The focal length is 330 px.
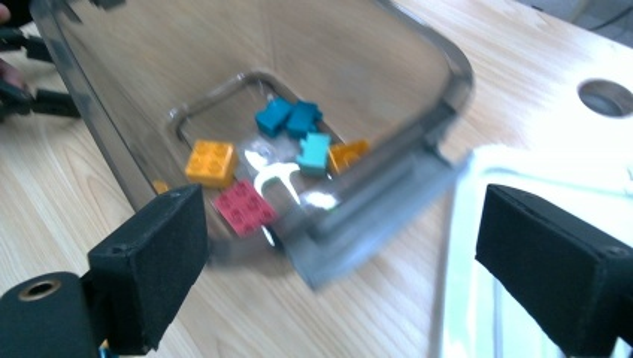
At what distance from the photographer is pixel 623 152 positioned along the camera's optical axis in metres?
0.275

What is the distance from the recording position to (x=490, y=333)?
206 millimetres

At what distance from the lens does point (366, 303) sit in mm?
224

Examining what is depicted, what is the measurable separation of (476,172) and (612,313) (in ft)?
0.700

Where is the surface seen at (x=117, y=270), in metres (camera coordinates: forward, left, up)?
(0.061, 0.037, -0.017)

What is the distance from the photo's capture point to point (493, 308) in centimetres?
21.3

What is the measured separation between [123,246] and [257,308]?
0.589 ft

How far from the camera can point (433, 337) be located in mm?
211

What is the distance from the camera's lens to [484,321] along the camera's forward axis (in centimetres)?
21.0

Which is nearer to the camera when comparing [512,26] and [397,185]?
[397,185]

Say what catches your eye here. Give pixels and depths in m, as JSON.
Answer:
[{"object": "bin wall", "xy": [439, 67], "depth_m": 0.164}, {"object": "orange brick", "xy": [209, 163], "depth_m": 0.256}, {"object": "white lid", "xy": [539, 170], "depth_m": 0.260}, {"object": "red brick", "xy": [247, 206], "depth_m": 0.246}]

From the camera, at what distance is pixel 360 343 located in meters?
0.212

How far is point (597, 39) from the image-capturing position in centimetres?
34.5

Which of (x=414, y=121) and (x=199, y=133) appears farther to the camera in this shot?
(x=199, y=133)

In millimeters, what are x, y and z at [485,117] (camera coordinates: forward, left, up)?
(300, -158, 57)

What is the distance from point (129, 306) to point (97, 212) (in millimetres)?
248

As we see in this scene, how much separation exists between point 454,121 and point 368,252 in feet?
0.238

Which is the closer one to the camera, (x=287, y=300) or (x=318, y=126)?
(x=287, y=300)
